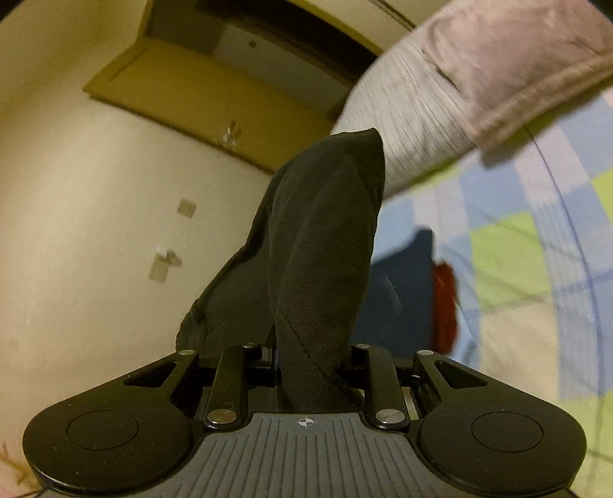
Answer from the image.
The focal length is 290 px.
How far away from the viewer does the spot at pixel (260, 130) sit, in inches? 73.7in
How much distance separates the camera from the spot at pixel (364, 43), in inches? 62.7in
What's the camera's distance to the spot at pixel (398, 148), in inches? 25.0in
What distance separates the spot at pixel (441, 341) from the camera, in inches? 16.6in
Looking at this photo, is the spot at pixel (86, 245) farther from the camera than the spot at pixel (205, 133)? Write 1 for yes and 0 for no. 0
